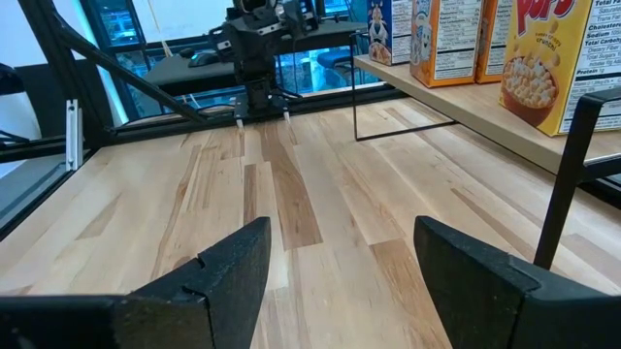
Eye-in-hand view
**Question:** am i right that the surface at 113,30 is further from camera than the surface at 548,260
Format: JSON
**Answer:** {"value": true}

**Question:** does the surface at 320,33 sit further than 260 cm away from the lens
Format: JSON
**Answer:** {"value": false}

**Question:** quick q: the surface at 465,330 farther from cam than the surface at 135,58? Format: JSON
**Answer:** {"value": false}

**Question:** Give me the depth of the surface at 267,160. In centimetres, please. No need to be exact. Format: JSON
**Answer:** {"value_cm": 54}

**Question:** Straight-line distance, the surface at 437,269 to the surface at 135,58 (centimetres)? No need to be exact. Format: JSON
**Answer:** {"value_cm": 401}

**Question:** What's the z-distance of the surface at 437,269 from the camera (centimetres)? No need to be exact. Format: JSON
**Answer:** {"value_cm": 9}

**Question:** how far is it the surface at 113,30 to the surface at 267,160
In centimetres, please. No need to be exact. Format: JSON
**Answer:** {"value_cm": 365}

